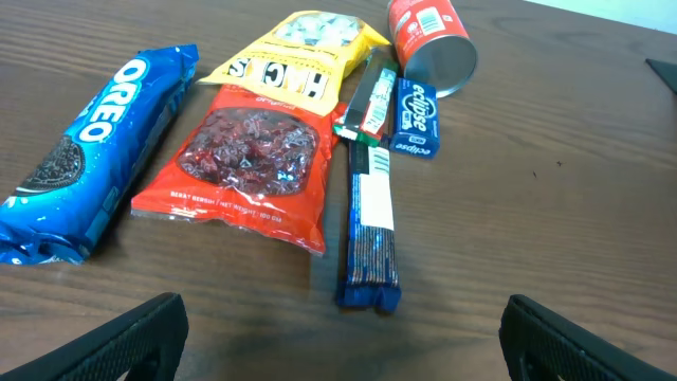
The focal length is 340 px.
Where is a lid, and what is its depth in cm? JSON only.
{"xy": [442, 62], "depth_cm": 31.5}
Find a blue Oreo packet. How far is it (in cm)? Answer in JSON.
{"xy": [57, 211], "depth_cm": 16.8}
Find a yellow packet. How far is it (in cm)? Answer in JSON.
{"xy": [294, 64], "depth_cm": 28.0}
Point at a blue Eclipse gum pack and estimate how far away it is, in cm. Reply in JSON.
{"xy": [415, 142], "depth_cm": 27.9}
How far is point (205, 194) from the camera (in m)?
0.194
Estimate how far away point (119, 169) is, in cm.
19.7
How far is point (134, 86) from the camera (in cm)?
22.6
